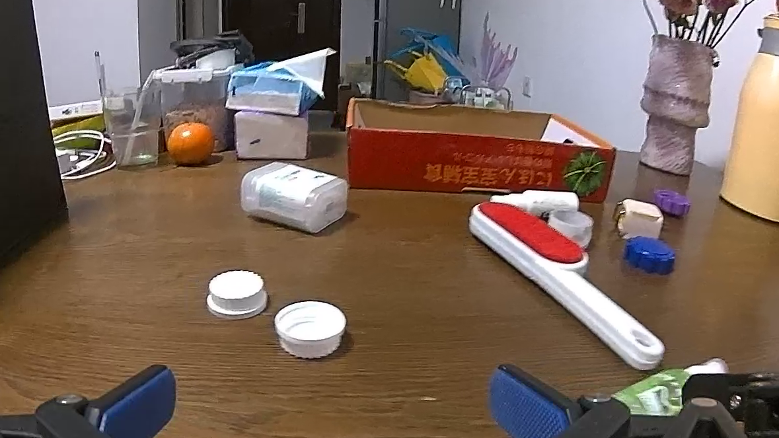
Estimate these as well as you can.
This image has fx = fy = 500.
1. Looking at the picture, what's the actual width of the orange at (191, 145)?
2.5 inches
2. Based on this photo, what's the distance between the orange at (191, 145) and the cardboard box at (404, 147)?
11.0 inches
